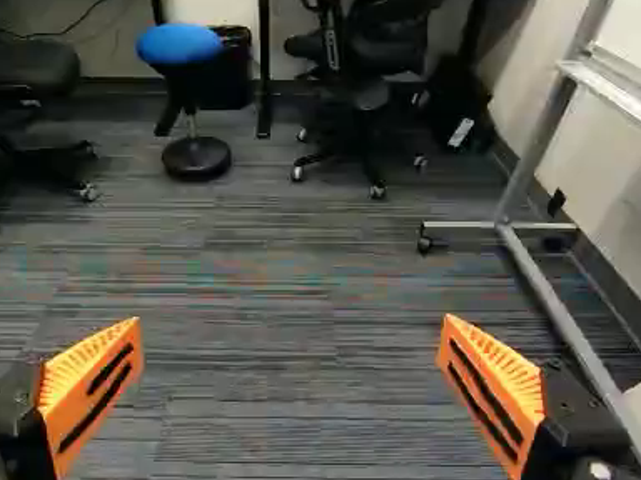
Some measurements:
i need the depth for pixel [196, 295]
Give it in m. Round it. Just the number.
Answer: 1.25
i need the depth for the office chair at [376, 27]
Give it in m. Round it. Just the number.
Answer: 1.40
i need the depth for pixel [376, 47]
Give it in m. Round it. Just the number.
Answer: 1.44
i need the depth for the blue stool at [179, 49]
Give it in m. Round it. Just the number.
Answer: 1.35
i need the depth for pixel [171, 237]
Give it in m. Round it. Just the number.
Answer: 1.45
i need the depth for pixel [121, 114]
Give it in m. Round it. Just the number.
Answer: 2.22
